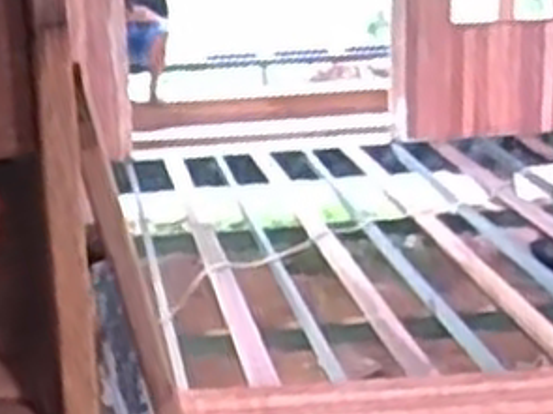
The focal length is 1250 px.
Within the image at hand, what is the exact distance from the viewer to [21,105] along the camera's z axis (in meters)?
0.38

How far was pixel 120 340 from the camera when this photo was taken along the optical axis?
1.22m

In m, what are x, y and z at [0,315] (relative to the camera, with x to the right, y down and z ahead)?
(-0.097, 0.038, 0.437)

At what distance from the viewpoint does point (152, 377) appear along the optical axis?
1.781ft

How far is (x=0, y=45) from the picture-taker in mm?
375

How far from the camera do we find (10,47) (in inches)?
14.75

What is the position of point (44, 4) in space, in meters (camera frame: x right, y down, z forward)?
(-0.067, -0.059, 0.364)

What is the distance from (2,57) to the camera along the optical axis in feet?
1.23

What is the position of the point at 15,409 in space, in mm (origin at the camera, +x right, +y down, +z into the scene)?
(-87, 67, 412)

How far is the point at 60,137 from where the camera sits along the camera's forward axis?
0.38 meters

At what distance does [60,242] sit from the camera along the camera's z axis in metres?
0.38

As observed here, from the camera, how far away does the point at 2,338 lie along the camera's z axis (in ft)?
1.44
